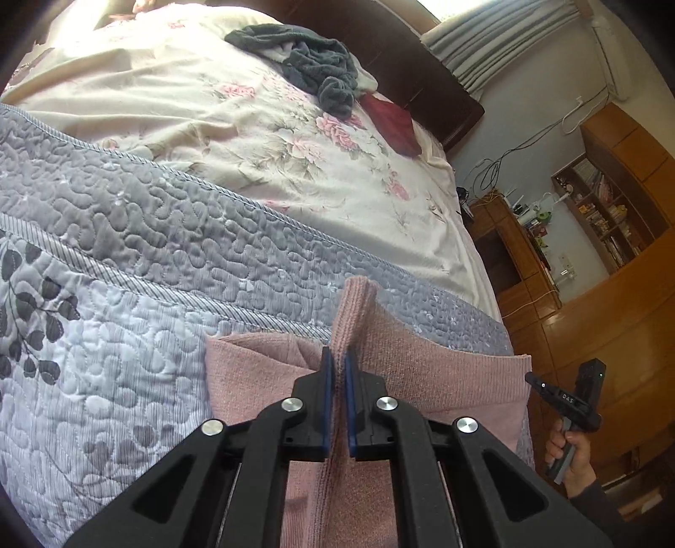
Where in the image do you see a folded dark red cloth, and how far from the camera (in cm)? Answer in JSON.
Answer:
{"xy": [390, 122], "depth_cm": 93.7}

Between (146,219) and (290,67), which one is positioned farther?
(290,67)

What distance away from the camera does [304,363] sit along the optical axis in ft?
0.91

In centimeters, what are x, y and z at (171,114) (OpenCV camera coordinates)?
(-26.5, -27.5, 28.0)

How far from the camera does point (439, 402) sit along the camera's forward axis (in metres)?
0.19

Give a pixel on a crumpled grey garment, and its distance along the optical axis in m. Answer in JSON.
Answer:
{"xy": [312, 63], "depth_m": 0.644}

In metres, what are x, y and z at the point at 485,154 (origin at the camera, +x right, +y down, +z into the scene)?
(1.174, -1.048, 1.612)

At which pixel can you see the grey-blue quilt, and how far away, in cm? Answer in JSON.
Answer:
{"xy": [127, 236], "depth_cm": 19.4}

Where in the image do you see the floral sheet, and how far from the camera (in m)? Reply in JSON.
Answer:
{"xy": [253, 127], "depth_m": 0.422}

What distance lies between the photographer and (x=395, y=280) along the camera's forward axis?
19.06 inches

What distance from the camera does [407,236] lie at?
1.994 feet

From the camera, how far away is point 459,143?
1561mm

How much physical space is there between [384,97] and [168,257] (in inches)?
51.39

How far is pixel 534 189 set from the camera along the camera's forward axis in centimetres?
182.4

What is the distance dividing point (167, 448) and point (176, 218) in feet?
0.77

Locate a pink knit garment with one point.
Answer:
[422, 371]

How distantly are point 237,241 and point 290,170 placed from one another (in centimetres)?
21.7

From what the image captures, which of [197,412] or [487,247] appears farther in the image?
[487,247]

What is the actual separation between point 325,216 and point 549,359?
5.478 ft

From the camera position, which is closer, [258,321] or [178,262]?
[178,262]

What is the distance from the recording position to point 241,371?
22.3 centimetres

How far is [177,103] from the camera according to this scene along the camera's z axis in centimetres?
29.9
